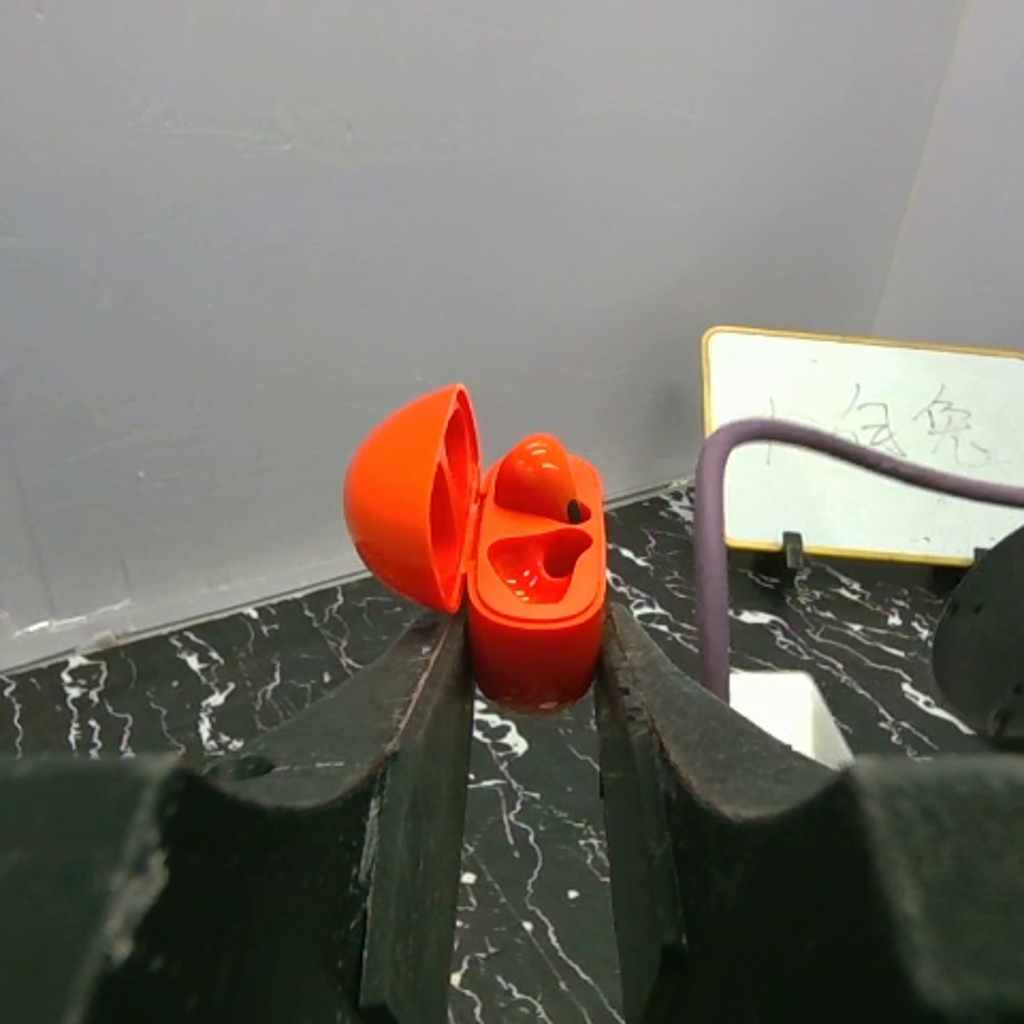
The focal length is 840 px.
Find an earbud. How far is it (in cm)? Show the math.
Position in the image: (532, 481)
Opposite edges: (500, 465), (575, 483)
Size in pixels = √((575 − 500)² + (483 − 465)²) = 77 px
Actual size ≈ 1.3 cm
Depth = focal length × actual size / size in pixels = 840 × 1.3 / 77 = 14.2 cm
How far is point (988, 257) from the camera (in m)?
0.764
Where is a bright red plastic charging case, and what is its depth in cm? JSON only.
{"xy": [427, 528], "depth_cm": 11.3}
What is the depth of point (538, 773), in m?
0.447
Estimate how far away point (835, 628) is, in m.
0.586
